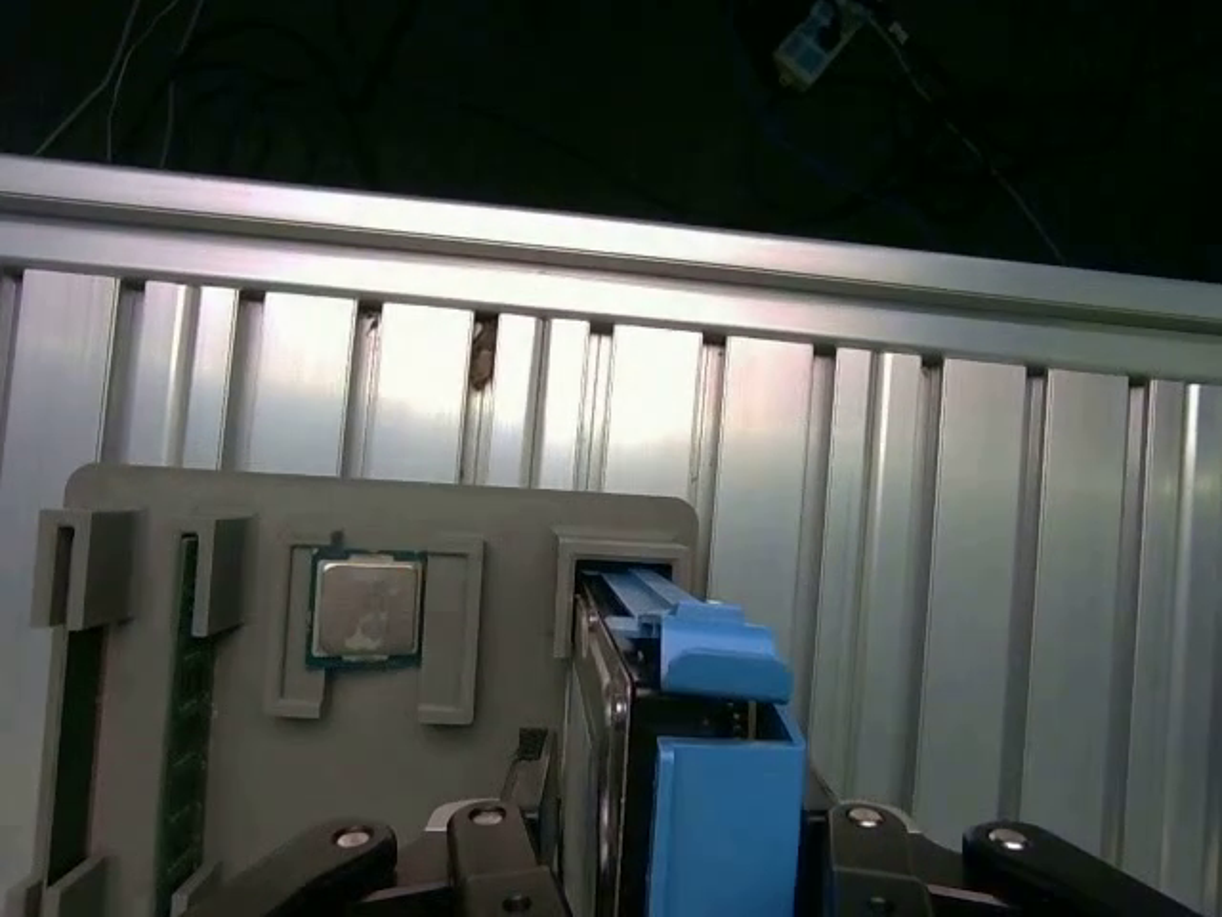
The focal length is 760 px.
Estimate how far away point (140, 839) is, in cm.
23.9
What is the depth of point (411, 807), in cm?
24.5
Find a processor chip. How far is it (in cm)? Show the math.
Location: (367, 593)
Edge pixels: (362, 665), (370, 555)
Size in pixels = √((370 − 362)² + (665 − 555)²) = 110 px
Physical size ≈ 3.5 cm
Depth = focal length × physical size ÷ size in pixels = 760 × 3.5 ÷ 110 = 24.2 cm
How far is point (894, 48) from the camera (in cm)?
114.3
